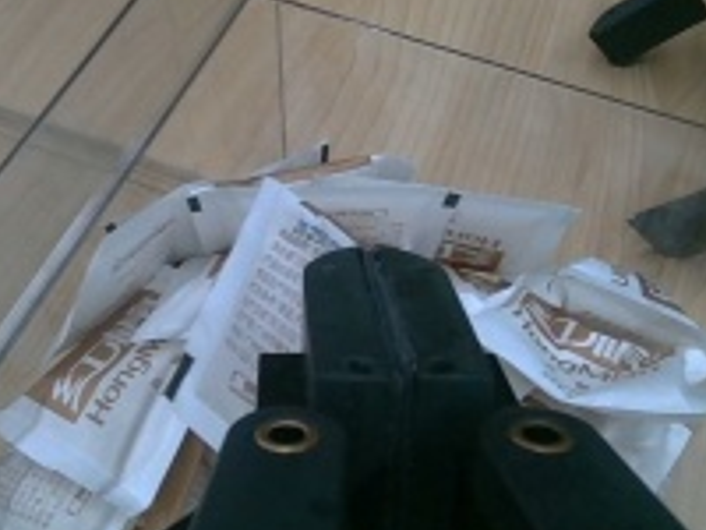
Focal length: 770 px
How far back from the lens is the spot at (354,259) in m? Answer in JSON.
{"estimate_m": 0.120}
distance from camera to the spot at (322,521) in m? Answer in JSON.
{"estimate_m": 0.061}
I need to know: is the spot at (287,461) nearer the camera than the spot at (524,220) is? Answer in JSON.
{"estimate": true}
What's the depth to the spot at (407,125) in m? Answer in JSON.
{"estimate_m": 0.207}
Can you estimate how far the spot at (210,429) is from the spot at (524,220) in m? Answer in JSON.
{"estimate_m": 0.103}
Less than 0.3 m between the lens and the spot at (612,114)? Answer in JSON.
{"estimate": true}
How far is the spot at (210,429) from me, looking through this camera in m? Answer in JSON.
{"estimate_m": 0.139}
